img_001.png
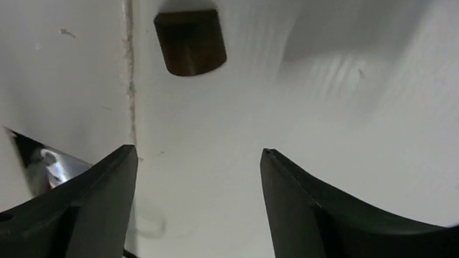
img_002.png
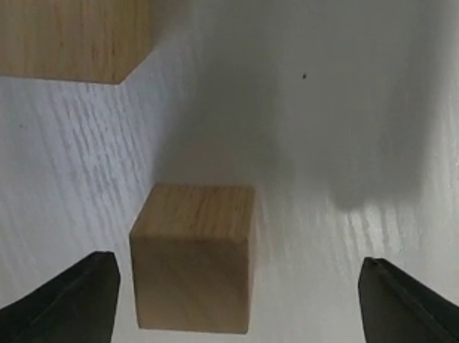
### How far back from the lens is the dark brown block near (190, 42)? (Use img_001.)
Along the camera's viewing axis, the dark brown block near (190, 42) is 0.168 m out.

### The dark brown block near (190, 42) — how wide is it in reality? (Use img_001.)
Side to side, the width of the dark brown block near (190, 42) is about 0.031 m.

